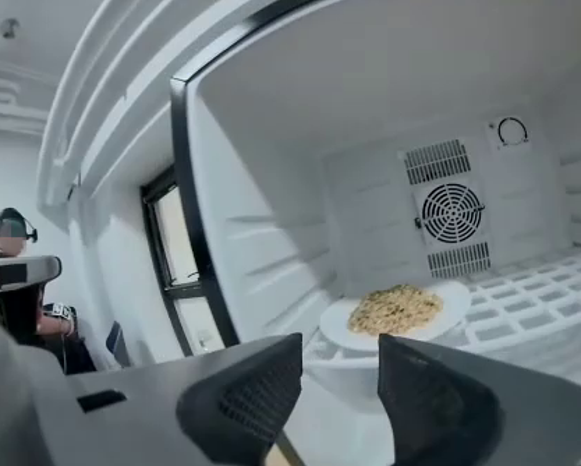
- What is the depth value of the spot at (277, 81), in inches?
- About 5.8 inches.
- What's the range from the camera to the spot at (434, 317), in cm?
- Maybe 14.8 centimetres.
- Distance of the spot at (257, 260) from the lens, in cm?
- Estimated at 16.6 centimetres.
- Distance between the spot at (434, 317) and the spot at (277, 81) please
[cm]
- Roughly 23.6 centimetres.
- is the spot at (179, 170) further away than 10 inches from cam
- no
